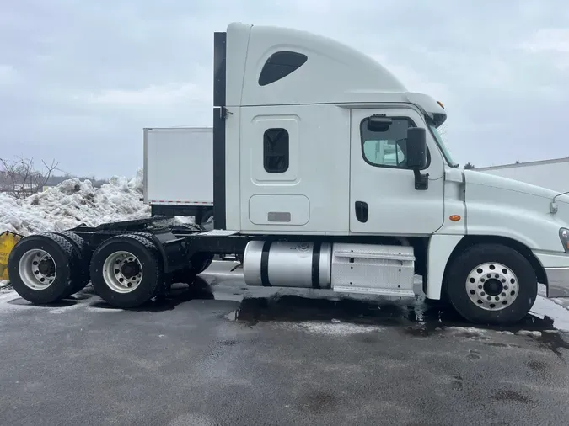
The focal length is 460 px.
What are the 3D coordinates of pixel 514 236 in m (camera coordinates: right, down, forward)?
(3.03, 0.32, 6.00)

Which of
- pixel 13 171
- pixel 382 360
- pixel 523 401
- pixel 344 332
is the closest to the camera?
pixel 523 401

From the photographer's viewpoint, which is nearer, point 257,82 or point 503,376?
point 503,376

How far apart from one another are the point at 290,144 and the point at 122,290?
3.47 meters

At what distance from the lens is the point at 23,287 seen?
7352mm

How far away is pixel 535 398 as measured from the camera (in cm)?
407

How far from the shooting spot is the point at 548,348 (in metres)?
5.31

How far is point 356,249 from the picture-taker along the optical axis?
652 centimetres

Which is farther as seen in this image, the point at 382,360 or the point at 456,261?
the point at 456,261

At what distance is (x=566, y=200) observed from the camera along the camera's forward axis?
621cm

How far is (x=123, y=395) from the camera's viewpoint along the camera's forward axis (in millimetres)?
4102

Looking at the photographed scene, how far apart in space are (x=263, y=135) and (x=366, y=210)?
184 centimetres

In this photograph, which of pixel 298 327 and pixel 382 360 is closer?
pixel 382 360

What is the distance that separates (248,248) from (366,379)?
3.06m

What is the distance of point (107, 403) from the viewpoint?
3.95 meters

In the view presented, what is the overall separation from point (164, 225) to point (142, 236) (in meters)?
1.52

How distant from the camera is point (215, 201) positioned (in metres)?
6.88

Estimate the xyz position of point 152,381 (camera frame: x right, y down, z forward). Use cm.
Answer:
(-127, 163, 439)

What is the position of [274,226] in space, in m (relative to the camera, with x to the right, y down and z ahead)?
(-0.15, 0.19, 6.75)

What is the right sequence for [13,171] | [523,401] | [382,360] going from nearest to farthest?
1. [523,401]
2. [382,360]
3. [13,171]

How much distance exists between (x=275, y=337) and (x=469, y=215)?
3036mm

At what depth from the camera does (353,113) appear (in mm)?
6438

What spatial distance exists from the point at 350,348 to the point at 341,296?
8.53ft
